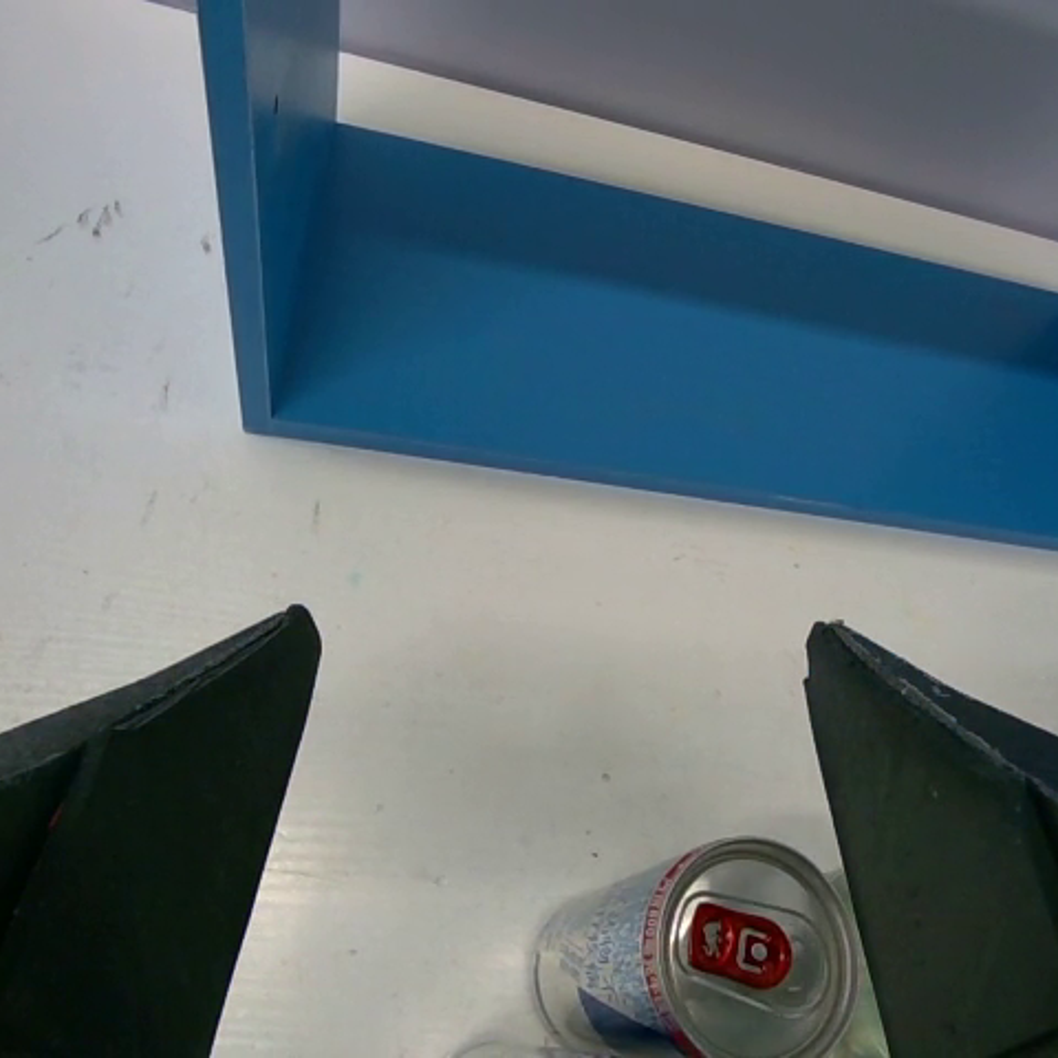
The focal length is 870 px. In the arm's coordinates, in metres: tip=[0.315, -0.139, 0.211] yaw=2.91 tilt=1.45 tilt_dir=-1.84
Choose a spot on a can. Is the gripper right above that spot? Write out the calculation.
Can: at (719, 953)
Where the gripper would land: (410, 859)
Gap right in the picture: about 0.059 m
Gap up in the picture: about -0.041 m
Picture right, in the arm's axes = (cos(yaw), sin(yaw)) = (cos(2.91), sin(2.91)) = (-0.973, 0.230)
Picture up, in the arm's axes = (-sin(yaw), cos(yaw)) = (-0.230, -0.973)
Move = gap right * picture right + gap up * picture up = 0.059 * (-0.973, 0.230) + (-0.041) * (-0.230, -0.973) = (-0.048, 0.053) m
Target = tip + move = (0.315, -0.139) + (-0.048, 0.053) = (0.267, -0.086) m
Distance to move = sqrt((-0.048)^2 + 0.053^2) = 0.072 m
Lined up (within 0.02 m)? 0.072 >= 0.02, so no
